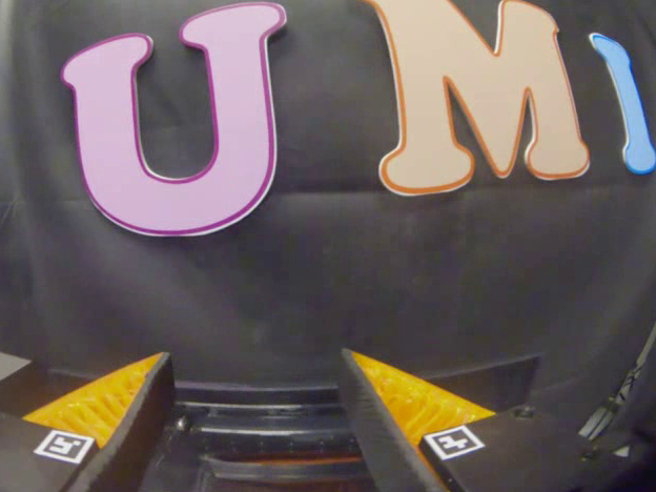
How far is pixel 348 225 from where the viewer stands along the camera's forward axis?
0.361 m

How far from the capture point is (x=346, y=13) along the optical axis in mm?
290

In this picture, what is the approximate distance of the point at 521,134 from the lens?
0.341 m

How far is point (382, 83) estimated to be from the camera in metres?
0.312

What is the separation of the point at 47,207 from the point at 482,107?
1.860 feet

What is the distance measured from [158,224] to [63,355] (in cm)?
32.3

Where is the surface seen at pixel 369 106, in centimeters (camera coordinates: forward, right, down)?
(31.9, 4.7, -15.8)

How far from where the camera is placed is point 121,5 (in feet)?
0.899

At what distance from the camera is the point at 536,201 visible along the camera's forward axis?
371 mm

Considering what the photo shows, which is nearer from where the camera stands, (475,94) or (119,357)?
(475,94)

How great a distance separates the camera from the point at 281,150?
329 mm

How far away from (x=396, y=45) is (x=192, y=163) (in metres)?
0.263

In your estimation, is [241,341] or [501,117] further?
[241,341]

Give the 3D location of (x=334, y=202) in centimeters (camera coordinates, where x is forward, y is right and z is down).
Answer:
(35.2, 0.8, -5.1)

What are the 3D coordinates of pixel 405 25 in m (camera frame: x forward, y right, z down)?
(0.291, 0.097, -0.263)

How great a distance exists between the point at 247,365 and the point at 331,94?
37.7cm

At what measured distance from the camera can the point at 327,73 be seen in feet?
1.008

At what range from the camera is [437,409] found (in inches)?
3.94

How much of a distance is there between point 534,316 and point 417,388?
0.399 metres

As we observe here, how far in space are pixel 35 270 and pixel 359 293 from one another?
0.459 m

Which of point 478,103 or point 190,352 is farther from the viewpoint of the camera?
point 190,352
